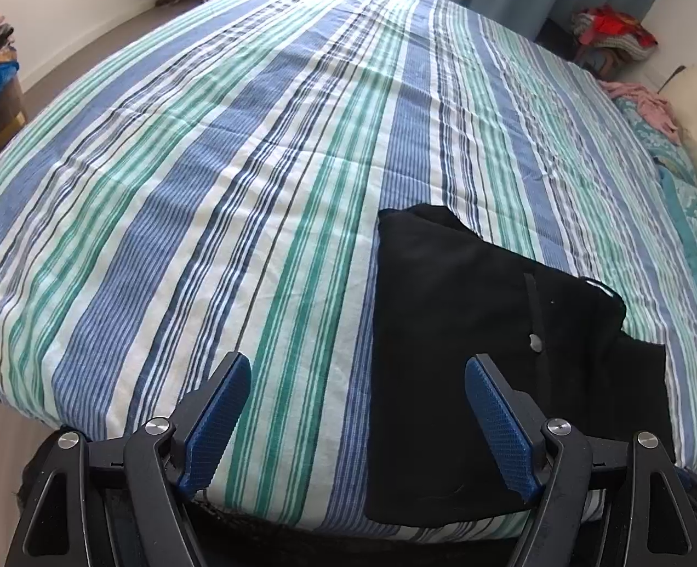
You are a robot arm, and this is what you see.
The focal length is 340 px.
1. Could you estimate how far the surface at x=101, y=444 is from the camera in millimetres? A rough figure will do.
About 64mm.
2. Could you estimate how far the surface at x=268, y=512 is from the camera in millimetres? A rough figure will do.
About 178mm.
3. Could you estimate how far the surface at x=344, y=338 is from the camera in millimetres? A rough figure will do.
About 237mm.
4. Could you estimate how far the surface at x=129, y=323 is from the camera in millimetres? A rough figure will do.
About 204mm.
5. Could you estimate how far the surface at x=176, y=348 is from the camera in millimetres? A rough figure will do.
About 205mm.
